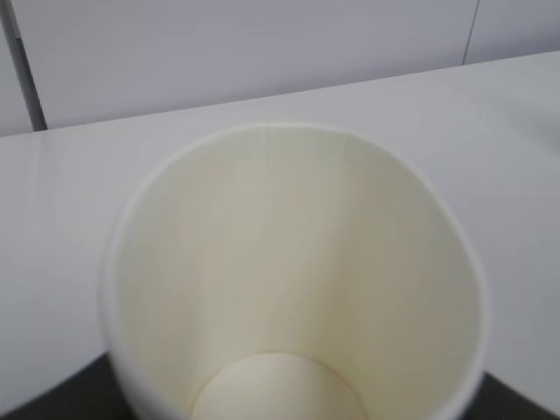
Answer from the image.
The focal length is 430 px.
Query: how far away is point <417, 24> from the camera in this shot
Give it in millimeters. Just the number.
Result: 384
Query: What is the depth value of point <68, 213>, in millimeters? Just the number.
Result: 215
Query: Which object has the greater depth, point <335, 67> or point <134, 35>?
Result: point <335, 67>
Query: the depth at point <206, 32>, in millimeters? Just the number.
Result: 307
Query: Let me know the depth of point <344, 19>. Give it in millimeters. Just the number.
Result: 350
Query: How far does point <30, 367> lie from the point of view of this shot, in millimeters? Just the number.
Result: 145
